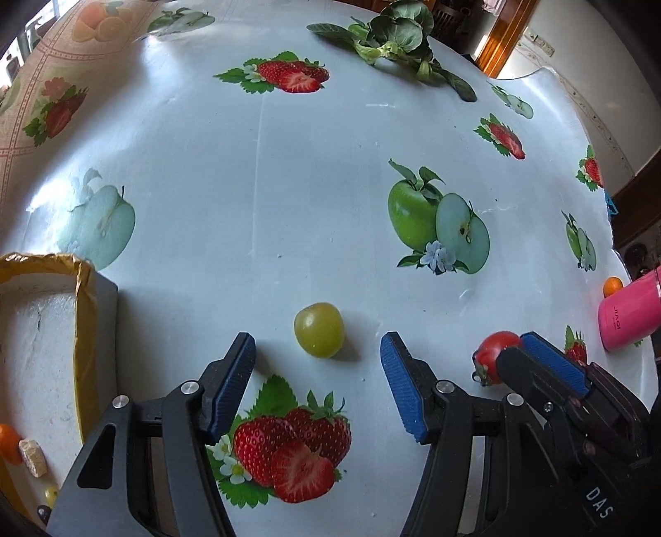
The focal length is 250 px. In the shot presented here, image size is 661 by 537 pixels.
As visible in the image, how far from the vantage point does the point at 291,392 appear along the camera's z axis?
0.386 feet

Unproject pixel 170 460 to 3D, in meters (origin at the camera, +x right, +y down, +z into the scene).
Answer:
(-0.037, 0.047, 0.042)

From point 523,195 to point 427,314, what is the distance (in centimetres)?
18.6

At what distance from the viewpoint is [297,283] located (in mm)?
136

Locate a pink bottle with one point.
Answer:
(630,317)

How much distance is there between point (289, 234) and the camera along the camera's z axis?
141mm

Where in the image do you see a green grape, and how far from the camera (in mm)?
(319, 340), 114 mm

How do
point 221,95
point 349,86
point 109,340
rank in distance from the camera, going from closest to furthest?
point 109,340 < point 221,95 < point 349,86

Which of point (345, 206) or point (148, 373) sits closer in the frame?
point (148, 373)

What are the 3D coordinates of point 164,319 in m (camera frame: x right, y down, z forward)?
(-0.084, 0.026, 0.119)

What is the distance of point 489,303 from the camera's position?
0.15 m

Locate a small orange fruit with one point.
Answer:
(612, 286)

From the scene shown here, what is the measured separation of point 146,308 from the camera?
0.12 metres

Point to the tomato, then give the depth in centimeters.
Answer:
(492, 356), 10.5 centimeters

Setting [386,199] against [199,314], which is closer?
[199,314]

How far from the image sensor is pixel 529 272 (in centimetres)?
16.2

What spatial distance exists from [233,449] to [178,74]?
0.28 m

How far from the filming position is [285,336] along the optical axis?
0.416 feet

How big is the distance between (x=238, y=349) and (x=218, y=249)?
2.36 inches

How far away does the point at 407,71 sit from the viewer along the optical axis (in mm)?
209

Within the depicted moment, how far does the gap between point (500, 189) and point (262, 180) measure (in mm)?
209
